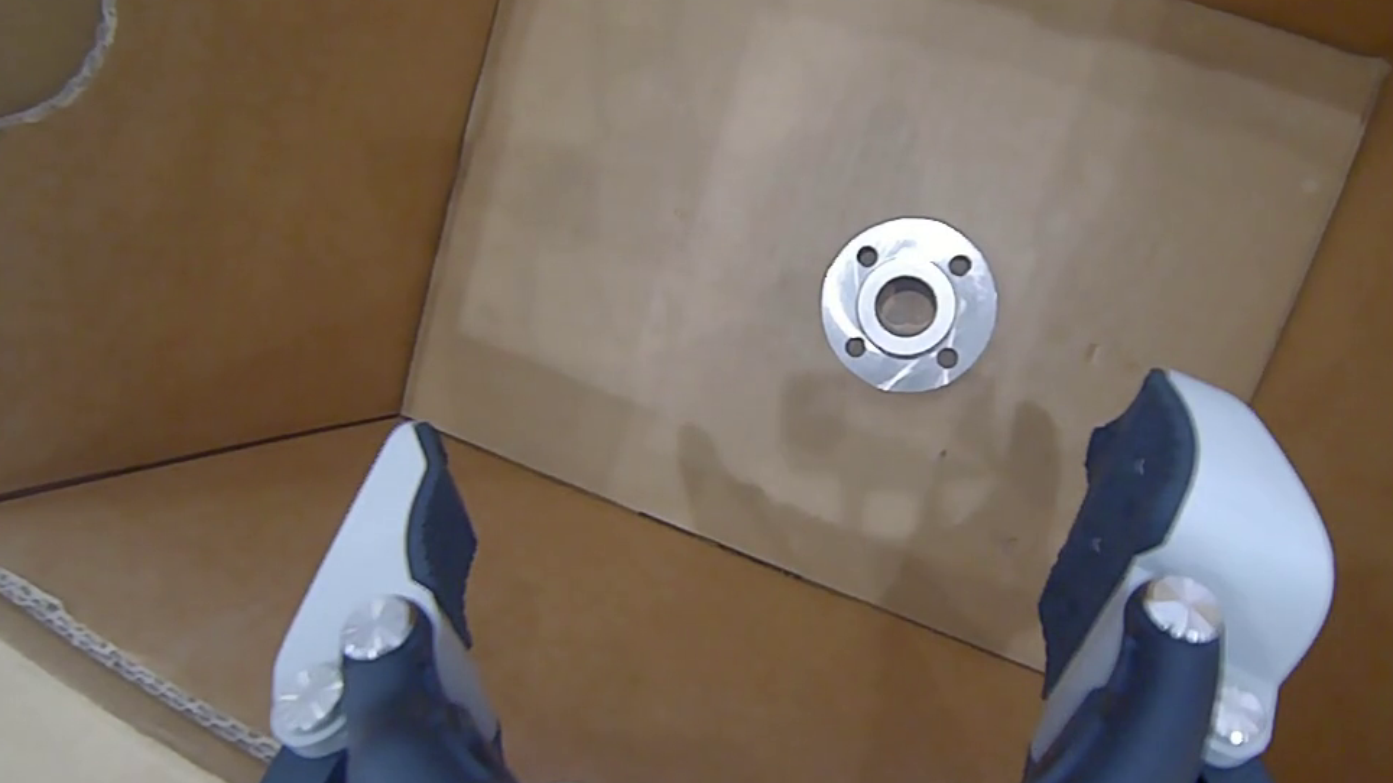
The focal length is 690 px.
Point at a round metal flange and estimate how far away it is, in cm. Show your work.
Position in the image: (906, 298)
Opposite edges: (821, 305), (996, 305)
Size in pixels = 996 - 821 = 175 px
Actual size ≈ 5.7 cm
Depth = focal length · actual size / size in pixels = 690 · 5.7 / 175 = 22.5 cm
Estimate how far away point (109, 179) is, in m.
0.153
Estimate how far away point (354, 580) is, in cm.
9.0
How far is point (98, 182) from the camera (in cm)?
15.1
